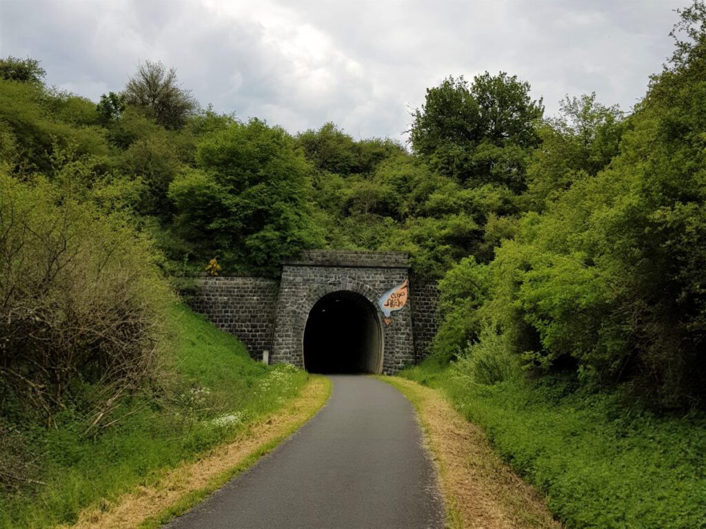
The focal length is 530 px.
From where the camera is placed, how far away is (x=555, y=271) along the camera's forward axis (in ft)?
34.2

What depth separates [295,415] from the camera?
11.5 meters

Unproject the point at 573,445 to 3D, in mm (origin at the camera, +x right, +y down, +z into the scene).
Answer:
(3297, 2719, 7969)

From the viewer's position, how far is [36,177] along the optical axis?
11.2 meters

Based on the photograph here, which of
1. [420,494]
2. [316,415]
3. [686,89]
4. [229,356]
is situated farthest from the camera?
[229,356]

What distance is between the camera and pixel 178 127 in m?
40.4

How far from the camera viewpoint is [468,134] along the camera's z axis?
3362 cm

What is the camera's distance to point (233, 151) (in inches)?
993

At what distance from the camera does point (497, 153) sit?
100 ft

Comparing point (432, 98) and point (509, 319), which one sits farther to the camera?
point (432, 98)

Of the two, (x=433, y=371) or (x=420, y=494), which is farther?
(x=433, y=371)

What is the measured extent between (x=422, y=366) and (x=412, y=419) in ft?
36.6

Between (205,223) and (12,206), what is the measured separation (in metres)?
17.0

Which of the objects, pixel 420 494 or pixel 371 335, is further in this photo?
pixel 371 335

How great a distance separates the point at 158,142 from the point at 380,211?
1331 centimetres

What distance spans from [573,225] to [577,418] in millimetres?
4447

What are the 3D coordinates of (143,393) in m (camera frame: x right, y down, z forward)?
(-3.93, 2.42, 9.96)

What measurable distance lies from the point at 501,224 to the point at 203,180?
13.8 metres

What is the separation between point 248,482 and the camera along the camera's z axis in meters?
6.63

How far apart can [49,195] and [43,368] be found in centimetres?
408

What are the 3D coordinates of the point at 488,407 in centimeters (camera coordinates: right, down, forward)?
(293, 309, 1152)

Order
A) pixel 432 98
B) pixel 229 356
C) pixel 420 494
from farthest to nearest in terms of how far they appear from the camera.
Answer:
pixel 432 98, pixel 229 356, pixel 420 494

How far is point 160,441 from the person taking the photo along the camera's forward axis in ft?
27.6
